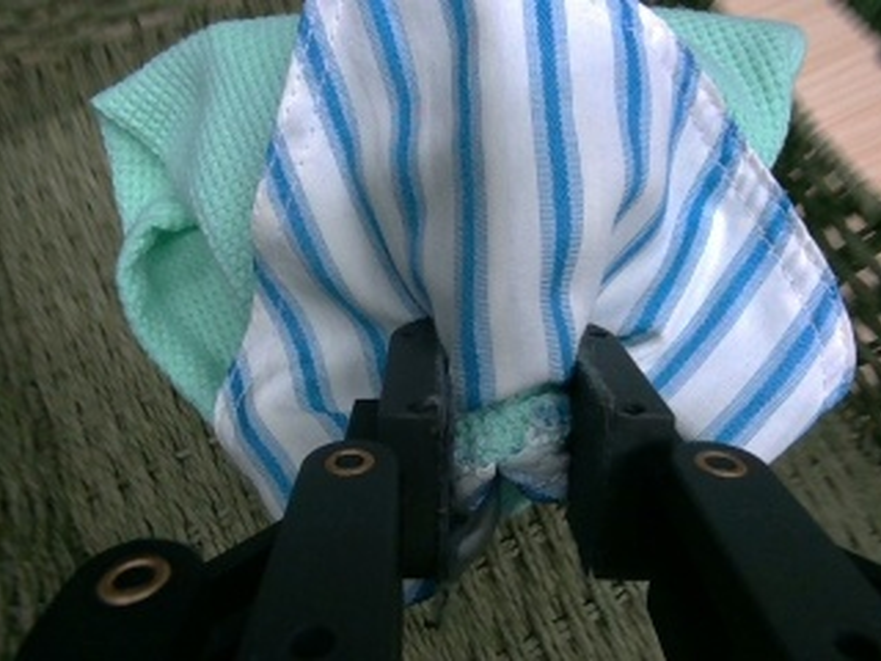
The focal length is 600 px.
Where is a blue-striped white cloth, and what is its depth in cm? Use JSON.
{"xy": [521, 191], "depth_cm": 8.1}
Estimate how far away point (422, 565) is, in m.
0.078
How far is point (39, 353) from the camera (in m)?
0.215
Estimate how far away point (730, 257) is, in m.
0.099
